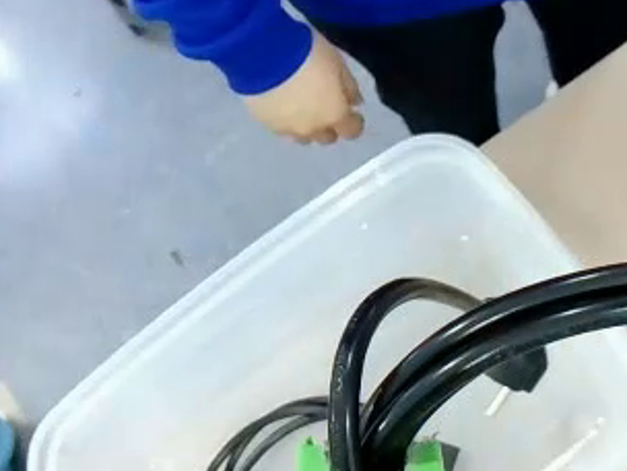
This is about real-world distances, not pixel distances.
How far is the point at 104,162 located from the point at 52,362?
52.0 centimetres

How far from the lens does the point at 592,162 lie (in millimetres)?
481

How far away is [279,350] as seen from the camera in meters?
0.492

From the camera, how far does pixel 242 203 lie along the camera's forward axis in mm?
1662

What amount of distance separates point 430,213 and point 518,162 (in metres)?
0.096

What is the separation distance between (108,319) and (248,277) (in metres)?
1.364

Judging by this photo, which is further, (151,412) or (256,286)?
(151,412)

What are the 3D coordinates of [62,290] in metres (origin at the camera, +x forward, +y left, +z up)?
(1.790, 0.624, -0.127)

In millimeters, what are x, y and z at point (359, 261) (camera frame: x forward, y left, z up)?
(464, -29, -16)

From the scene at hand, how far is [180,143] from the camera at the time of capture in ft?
5.866

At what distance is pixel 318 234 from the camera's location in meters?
0.426

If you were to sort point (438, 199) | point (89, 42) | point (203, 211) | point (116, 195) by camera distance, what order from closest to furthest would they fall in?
point (438, 199)
point (203, 211)
point (116, 195)
point (89, 42)

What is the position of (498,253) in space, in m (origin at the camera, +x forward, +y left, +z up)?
(0.453, -0.114, -0.010)

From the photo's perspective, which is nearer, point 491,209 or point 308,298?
point 491,209

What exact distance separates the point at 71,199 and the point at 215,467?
1.532 meters

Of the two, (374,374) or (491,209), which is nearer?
(491,209)

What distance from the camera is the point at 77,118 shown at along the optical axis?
1963mm

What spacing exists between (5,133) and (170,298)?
84.6 centimetres

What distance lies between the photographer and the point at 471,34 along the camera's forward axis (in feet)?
2.341

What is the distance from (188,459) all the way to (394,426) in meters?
0.394

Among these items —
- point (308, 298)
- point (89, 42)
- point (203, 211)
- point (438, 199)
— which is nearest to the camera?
point (438, 199)

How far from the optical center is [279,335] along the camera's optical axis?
48.6 cm

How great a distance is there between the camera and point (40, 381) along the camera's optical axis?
1733 millimetres
